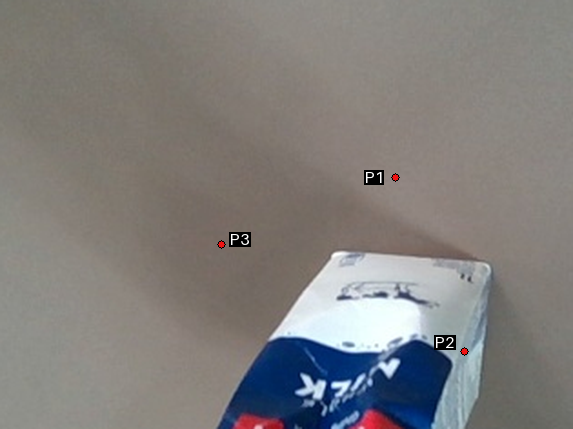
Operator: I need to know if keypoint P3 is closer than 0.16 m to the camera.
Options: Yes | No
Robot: No
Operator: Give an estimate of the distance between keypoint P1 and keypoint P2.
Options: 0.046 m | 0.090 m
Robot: 0.090 m
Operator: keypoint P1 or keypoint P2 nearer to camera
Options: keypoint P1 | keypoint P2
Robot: keypoint P2
